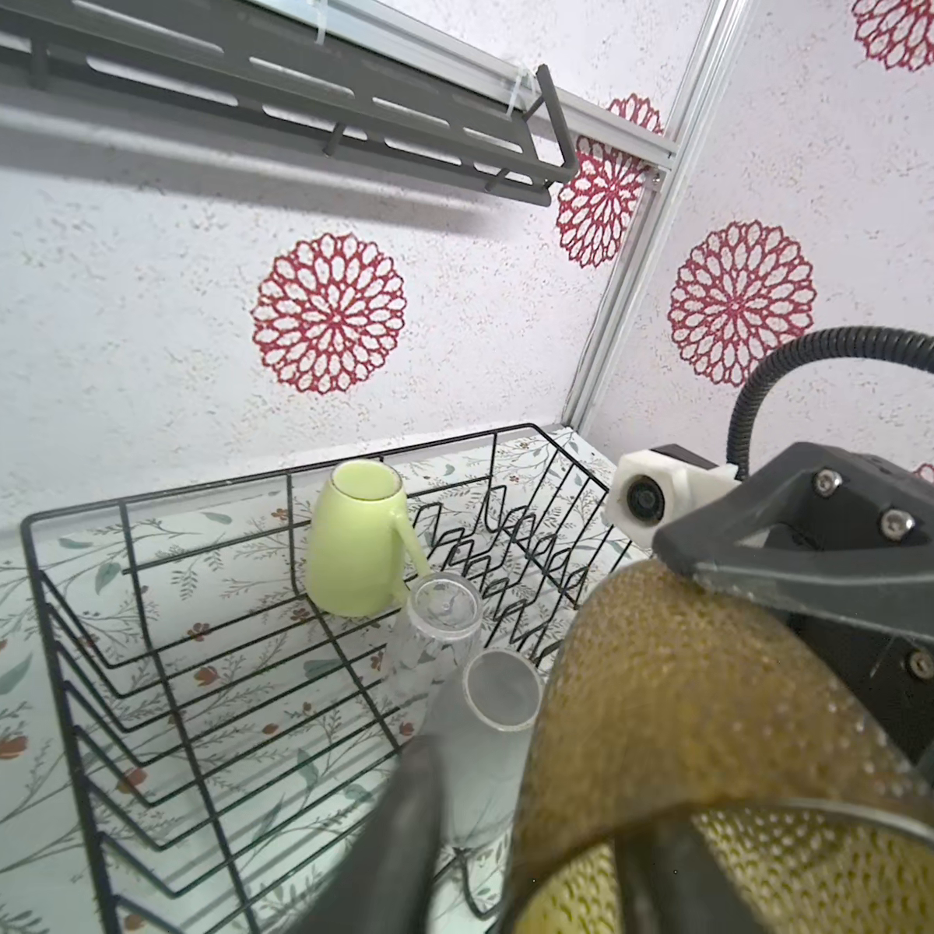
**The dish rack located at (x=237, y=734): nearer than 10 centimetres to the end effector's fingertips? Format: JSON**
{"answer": false}

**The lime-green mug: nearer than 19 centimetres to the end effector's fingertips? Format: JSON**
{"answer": false}

